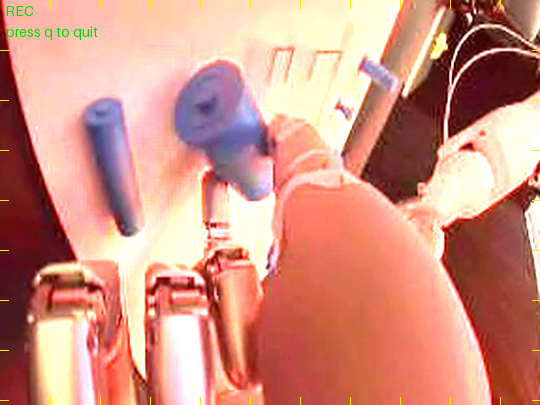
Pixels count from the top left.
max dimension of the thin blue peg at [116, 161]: 5 centimeters
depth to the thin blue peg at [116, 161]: 8 centimeters
